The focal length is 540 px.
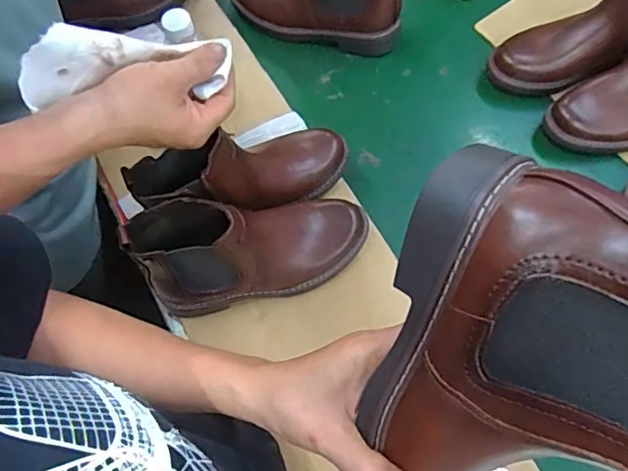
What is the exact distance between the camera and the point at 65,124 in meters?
0.41

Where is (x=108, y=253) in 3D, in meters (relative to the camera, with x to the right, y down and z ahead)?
(-0.272, 0.025, 0.714)

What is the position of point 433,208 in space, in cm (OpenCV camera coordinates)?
(5.8, -1.3, 26.6)

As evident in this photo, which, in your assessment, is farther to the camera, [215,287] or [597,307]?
[215,287]

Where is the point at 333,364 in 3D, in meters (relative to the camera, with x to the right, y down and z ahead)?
(0.012, 0.080, 0.330)

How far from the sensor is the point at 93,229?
681 millimetres

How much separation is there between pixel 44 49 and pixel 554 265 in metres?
0.38

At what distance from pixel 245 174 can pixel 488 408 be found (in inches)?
14.38

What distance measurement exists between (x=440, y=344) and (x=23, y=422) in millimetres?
191

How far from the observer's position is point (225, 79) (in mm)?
454

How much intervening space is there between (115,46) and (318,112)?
0.36m

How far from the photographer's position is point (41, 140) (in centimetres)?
40.2

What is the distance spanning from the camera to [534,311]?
24.6 cm

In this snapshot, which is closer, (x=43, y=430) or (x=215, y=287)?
(x=43, y=430)

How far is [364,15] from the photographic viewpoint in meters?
0.73

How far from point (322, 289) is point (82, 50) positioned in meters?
0.33

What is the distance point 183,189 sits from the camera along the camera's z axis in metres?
0.51

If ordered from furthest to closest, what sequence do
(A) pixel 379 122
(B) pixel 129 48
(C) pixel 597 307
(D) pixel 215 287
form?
(A) pixel 379 122, (D) pixel 215 287, (B) pixel 129 48, (C) pixel 597 307

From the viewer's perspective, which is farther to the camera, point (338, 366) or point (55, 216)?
point (55, 216)

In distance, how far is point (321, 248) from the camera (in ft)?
1.93

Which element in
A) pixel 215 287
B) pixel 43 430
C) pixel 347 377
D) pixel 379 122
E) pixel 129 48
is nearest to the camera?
pixel 43 430

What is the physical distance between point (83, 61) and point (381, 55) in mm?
452

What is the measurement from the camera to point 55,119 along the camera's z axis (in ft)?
1.34
